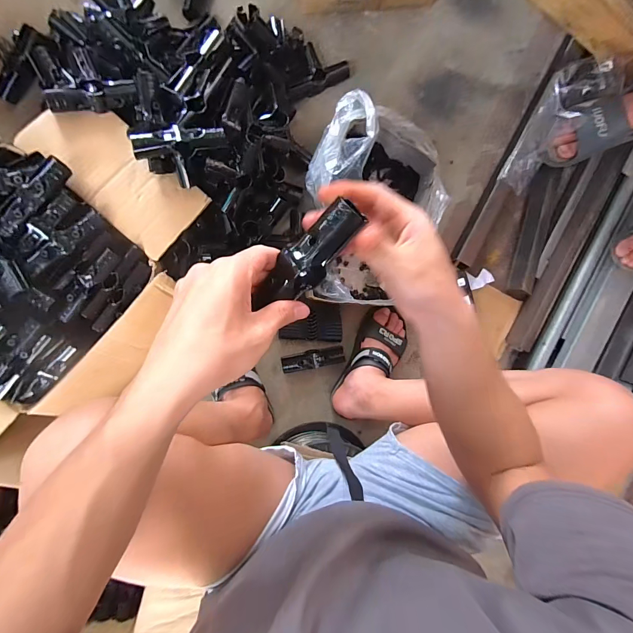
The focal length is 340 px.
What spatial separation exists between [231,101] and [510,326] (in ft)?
2.40

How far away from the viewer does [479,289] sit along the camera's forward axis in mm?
786

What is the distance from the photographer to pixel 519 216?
78.2 cm

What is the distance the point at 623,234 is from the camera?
2.482ft

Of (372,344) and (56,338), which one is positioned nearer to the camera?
(56,338)

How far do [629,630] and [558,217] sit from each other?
0.83 meters

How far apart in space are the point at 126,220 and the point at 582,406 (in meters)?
0.69

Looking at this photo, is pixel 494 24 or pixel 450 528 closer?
pixel 450 528

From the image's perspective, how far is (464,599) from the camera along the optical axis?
25.8 cm

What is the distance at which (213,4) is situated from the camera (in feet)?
2.19

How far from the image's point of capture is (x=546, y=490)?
319mm

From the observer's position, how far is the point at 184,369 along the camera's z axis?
21.6 centimetres

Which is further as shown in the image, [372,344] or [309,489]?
[372,344]

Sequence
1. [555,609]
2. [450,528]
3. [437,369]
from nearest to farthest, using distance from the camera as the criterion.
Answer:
[555,609], [437,369], [450,528]

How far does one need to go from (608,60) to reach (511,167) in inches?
10.69

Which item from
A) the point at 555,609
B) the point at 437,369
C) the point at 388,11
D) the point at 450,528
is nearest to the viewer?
the point at 555,609

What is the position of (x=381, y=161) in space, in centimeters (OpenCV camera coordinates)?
(13.7, -32.6, 72.7)

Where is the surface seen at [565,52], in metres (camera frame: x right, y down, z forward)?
(0.551, -0.584, 0.774)

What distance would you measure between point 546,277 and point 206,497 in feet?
2.65

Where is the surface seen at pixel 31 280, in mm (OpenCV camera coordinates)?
(-413, -52, 492)

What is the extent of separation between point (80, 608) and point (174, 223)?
0.48m

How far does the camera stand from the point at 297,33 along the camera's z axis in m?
0.67

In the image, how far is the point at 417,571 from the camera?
1.015 ft
